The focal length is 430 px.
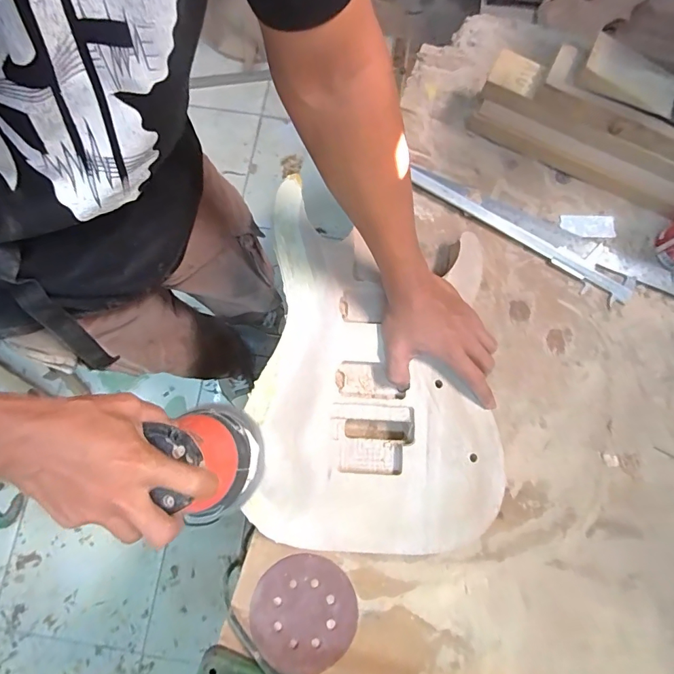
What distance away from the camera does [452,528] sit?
46.9cm

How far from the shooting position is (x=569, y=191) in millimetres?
612

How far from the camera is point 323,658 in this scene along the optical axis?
18.87 inches

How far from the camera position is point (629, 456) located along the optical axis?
0.535 metres

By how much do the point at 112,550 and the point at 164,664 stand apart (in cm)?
31.2

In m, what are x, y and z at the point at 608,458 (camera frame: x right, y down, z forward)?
(0.335, 0.150, 0.533)

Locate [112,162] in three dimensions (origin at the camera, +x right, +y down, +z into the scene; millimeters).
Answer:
(-147, -115, 282)

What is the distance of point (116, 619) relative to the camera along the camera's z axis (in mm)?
1107

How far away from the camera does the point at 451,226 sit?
0.596 m

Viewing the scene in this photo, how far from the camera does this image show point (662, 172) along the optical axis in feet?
1.791

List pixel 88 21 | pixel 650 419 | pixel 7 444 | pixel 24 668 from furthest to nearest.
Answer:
pixel 24 668 > pixel 650 419 > pixel 7 444 > pixel 88 21

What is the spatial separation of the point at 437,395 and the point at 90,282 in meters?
0.386

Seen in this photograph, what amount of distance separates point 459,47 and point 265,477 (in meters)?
0.673

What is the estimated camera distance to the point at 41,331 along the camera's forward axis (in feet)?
1.538

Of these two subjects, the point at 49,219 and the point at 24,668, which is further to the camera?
the point at 24,668

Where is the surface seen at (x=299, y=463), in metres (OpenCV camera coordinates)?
(-0.041, 0.139, 0.476)

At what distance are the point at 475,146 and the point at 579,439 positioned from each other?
1.391 ft

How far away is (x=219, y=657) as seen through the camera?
461mm

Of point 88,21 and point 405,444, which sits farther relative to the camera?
point 405,444

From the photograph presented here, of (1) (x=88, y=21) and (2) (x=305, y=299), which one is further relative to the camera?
(2) (x=305, y=299)

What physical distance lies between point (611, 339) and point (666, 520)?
0.225m

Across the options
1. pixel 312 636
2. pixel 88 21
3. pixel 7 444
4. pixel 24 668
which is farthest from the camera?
pixel 24 668

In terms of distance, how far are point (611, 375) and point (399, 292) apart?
0.320 meters
